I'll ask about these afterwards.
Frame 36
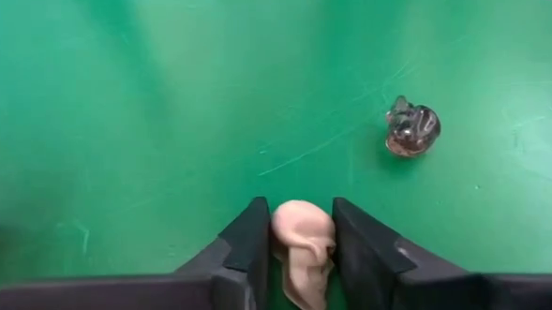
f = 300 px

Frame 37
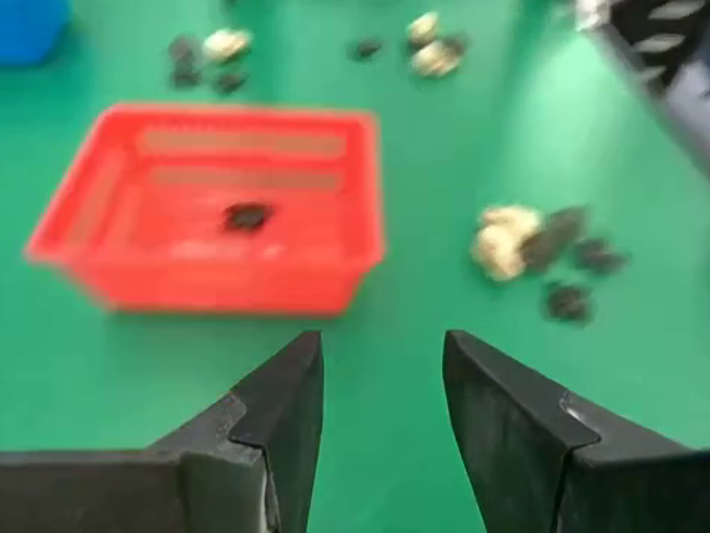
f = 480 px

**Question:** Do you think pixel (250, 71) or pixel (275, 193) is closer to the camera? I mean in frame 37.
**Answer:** pixel (275, 193)

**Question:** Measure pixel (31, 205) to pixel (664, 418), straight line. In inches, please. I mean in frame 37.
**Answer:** 14.0 in

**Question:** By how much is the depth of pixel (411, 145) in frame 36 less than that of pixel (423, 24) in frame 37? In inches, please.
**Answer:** 12.8 in

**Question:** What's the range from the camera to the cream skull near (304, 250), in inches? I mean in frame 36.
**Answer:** 3.4 in

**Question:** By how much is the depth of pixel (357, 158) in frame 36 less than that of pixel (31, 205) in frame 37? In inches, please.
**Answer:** 6.4 in

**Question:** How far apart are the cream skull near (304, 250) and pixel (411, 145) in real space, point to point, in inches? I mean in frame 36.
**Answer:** 2.2 in

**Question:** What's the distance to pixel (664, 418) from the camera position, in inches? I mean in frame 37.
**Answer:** 8.7 in

